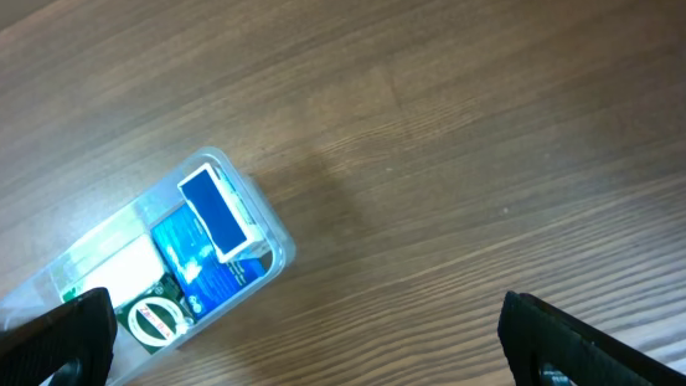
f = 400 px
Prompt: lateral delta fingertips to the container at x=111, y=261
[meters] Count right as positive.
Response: -0.229

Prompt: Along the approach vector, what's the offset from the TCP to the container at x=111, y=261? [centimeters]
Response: 28.1

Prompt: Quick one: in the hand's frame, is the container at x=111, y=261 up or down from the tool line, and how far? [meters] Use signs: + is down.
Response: 0.211

